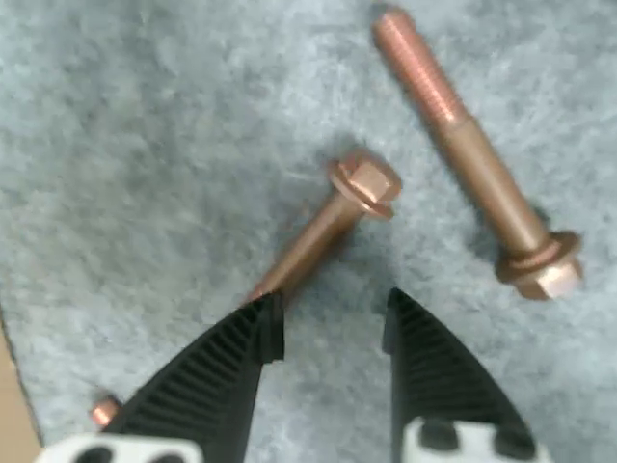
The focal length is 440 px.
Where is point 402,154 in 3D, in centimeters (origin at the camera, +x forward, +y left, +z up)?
(13.4, -3.1, 2.3)

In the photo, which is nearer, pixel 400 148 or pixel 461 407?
pixel 461 407

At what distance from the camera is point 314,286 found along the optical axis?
0.151 meters

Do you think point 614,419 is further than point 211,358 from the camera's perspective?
Yes

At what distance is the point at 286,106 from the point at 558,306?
110mm

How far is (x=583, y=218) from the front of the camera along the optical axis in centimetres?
13.5

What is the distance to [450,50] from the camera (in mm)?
122

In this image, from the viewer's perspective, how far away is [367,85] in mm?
128

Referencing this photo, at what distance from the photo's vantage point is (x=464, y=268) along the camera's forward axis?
0.144 metres

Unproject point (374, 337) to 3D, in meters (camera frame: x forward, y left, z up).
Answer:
(0.155, -0.026, -0.038)

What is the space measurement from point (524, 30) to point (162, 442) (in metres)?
0.131

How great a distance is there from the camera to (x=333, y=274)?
0.487 feet

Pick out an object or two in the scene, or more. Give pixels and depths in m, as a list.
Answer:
- copper bolt [323, 232]: 0.135 m

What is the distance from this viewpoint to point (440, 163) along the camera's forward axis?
0.134 m

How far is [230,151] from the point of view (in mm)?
139

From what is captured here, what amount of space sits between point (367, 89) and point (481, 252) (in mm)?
63

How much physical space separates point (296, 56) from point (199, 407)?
0.096 meters
